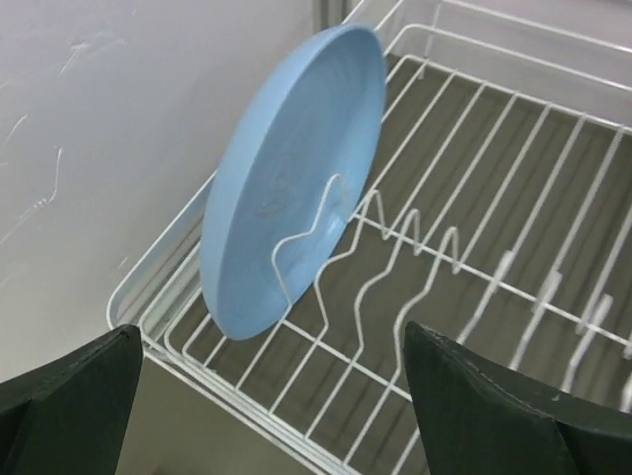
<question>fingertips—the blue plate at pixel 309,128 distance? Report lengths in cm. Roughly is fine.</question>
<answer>around 16 cm</answer>
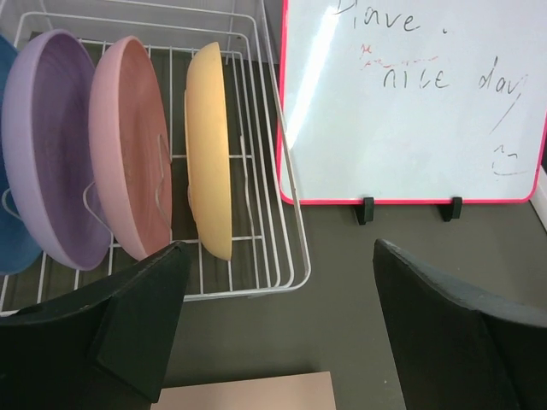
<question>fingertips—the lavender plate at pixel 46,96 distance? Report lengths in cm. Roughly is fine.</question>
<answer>around 24 cm</answer>
